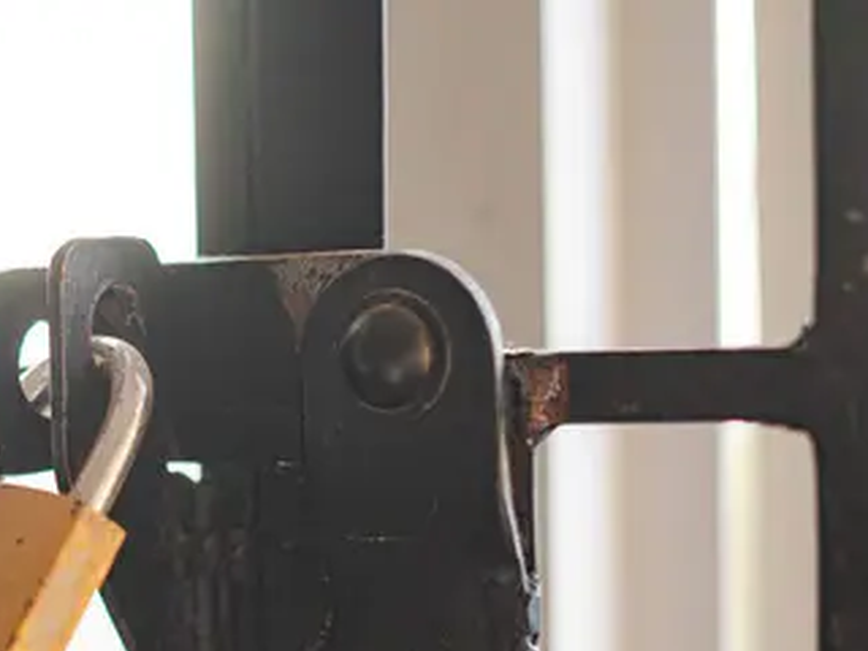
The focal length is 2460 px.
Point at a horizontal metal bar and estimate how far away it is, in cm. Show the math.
Location: (663, 389)
Opposite edges: (519, 389), (817, 386)
Size in pixels = sqrt((817 - 519)^2 + (389 - 386)^2) = 298 px
Physical size: about 4.4 cm
Depth = focal length * physical size / size in pixels = 2460 * 4.4 / 298 = 36.3 cm
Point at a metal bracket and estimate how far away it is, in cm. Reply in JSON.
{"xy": [353, 516], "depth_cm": 36.5}
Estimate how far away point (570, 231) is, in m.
0.467
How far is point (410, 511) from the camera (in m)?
0.359
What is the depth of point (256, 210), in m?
0.399
